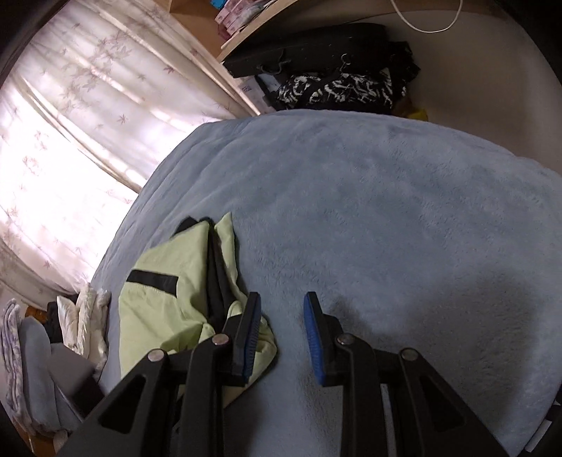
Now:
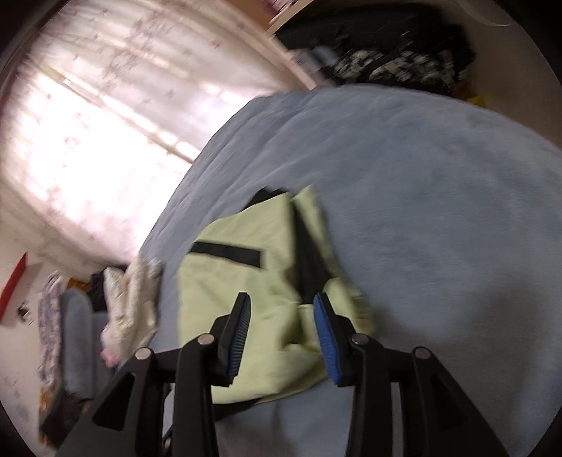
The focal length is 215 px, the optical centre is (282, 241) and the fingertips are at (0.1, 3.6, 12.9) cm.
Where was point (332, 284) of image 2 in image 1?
[233, 307]
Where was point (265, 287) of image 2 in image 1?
[179, 312]
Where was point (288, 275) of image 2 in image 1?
[194, 301]
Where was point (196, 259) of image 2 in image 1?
[132, 287]
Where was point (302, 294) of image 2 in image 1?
[207, 318]
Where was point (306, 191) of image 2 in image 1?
[224, 218]
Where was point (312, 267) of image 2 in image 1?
[220, 292]
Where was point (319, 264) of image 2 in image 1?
[227, 288]
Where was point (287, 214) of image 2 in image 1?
[202, 242]
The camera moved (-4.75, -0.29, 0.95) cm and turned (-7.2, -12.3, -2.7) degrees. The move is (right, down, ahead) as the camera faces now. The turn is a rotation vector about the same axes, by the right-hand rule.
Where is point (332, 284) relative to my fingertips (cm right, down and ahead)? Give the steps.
Same point in image 1: (233, 307)
Lens distortion: too large to triangulate
Depth: about 17.6 cm
Right of the camera: about 4.3 cm
Down from the camera: about 3.6 cm
From the fingertips = (right, down, depth) - fingertips = (4.3, 3.6, 17.6) - (0.1, 3.6, 12.9) = (4.2, 0.0, 4.7) cm
Between the fingers? no
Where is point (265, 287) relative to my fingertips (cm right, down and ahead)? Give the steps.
Same point in image 1: (179, 312)
Lens distortion: too large to triangulate
Depth: about 21.1 cm
Right of the camera = (x - centre x) * depth / focal length = (265 - 282) * 21.1 / 215 = -1.7 cm
Down from the camera = (y - centre y) * depth / focal length = (287 - 241) * 21.1 / 215 = 4.5 cm
From the fingertips = (right, down, depth) - fingertips = (-1.7, 4.5, 21.1) - (0.1, 3.6, 12.9) = (-1.8, 0.9, 8.2) cm
Between the fingers? no
